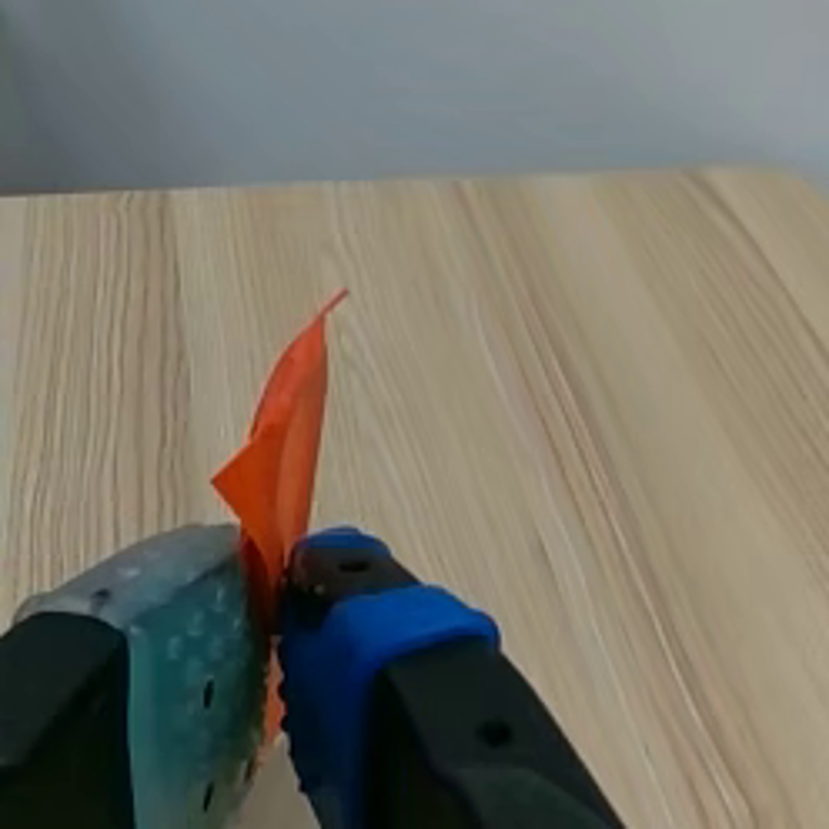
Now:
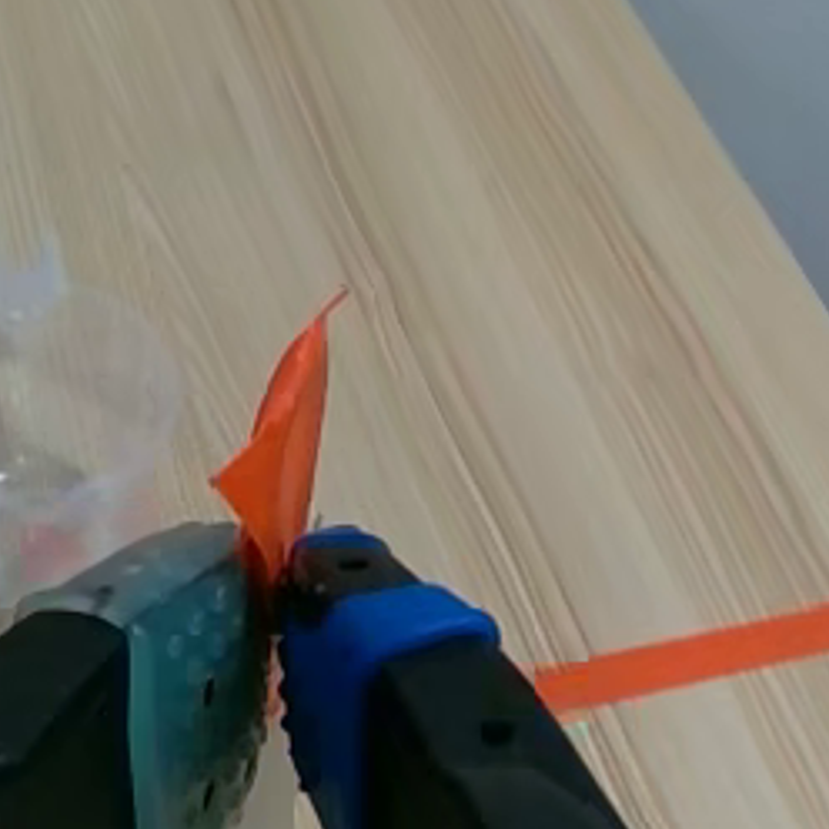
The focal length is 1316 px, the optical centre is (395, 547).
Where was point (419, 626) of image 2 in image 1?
on the gripper
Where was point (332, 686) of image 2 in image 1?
on the gripper
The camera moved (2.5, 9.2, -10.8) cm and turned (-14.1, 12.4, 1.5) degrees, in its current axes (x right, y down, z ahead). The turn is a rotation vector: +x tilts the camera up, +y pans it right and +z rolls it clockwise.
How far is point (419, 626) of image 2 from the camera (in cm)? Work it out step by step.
In image 1: it moves with the camera, so can't triangulate
Depth by eye: about 10.3 cm
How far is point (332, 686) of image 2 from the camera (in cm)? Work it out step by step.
In image 1: it moves with the camera, so can't triangulate
Depth by eye: about 10.7 cm
